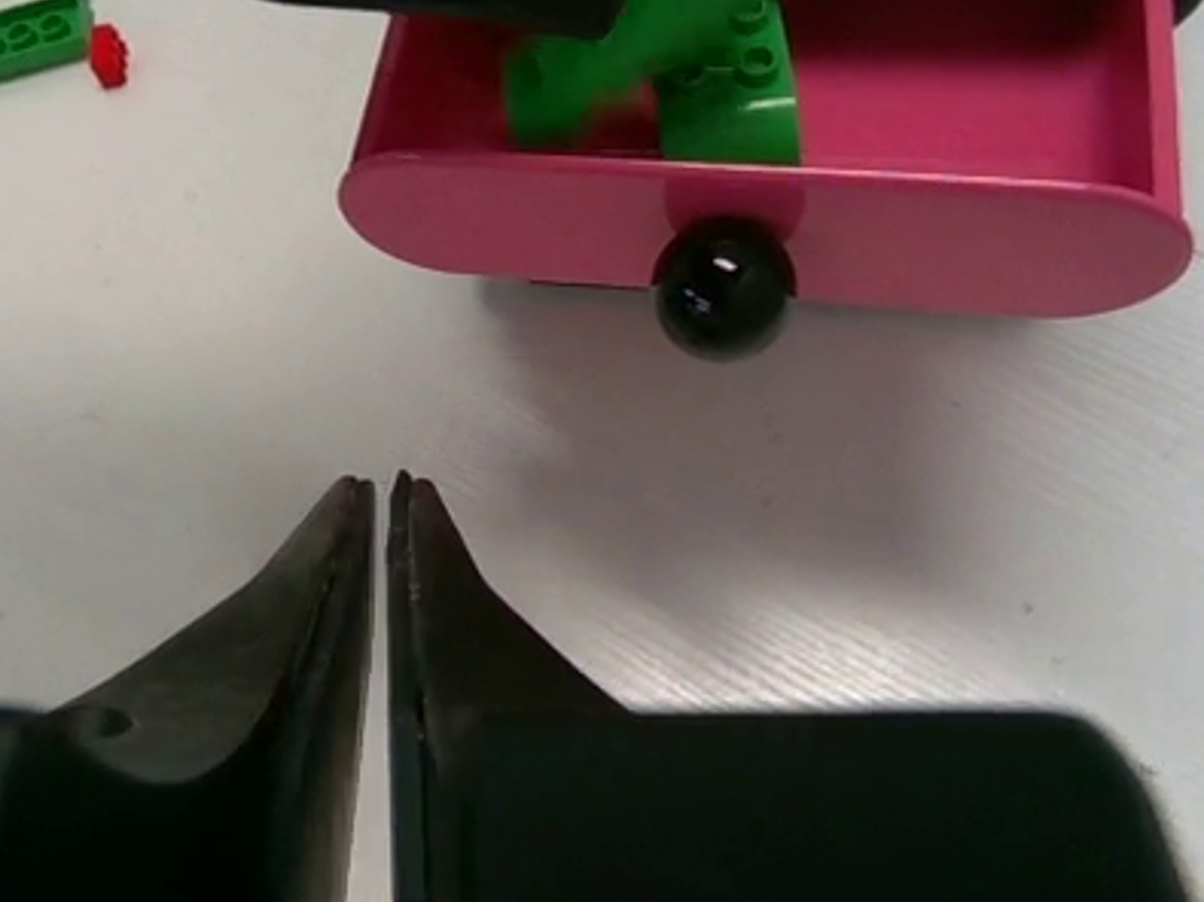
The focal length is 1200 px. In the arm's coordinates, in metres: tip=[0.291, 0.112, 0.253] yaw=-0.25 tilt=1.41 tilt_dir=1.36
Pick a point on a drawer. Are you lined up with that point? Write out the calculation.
Drawer: pixel (922, 239)
Where the gripper would land, going straight down: (571, 825)
Error right in the image: about 0.092 m
Error up in the image: about 0.087 m
Image right, in the arm's axes = (cos(yaw), sin(yaw)) = (cos(-0.25), sin(-0.25)) = (0.969, -0.247)
Image up, in the arm's axes = (-sin(yaw), cos(yaw)) = (0.247, 0.969)
Move = error right * image right + error up * image up = 0.092 * (0.969, -0.247) + 0.087 * (0.247, 0.969) = (0.111, 0.062) m
New position = tip + move = (0.291, 0.112) + (0.111, 0.062) = (0.402, 0.174) m
Length of the move = sqrt(0.111^2 + 0.062^2) = 0.127 m
Lined up (within 0.02 m)? 0.127 >= 0.02, so no
